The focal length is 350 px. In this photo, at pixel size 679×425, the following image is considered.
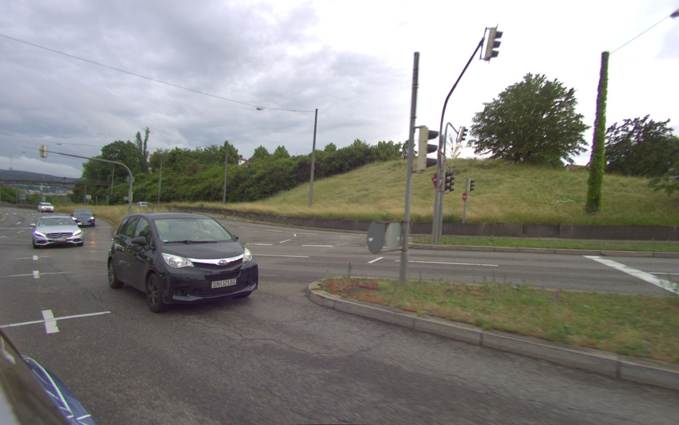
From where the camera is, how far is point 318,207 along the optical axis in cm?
3817

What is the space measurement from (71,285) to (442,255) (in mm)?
10833

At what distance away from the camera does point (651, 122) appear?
49.9m

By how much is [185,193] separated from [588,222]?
238ft

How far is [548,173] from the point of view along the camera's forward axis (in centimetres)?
3373

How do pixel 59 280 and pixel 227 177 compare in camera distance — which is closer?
pixel 59 280

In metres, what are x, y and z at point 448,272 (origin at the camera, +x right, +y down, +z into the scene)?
(3.10, 1.61, 9.55)

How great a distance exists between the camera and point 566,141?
3380 centimetres

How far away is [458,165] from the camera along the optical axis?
39.8 metres

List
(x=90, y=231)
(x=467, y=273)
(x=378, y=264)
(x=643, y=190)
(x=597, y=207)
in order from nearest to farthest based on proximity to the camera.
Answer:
(x=467, y=273), (x=378, y=264), (x=597, y=207), (x=643, y=190), (x=90, y=231)

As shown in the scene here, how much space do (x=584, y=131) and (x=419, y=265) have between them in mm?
34083

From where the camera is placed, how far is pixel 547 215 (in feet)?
75.8

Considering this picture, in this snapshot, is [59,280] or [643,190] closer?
[59,280]

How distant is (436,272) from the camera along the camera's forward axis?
31.4ft

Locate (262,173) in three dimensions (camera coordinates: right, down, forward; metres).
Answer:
(-11.44, -5.90, 56.46)

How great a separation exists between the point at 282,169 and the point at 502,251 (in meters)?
46.7

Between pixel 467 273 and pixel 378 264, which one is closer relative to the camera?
pixel 467 273

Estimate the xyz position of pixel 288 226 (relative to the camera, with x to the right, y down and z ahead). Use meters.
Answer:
(-4.62, 1.44, 35.51)

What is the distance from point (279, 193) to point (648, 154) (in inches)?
2031

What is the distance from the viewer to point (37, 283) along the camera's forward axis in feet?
26.4

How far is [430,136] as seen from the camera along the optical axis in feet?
22.2

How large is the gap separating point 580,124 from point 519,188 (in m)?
12.6

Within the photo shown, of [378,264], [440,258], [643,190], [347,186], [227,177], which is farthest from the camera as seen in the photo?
[227,177]
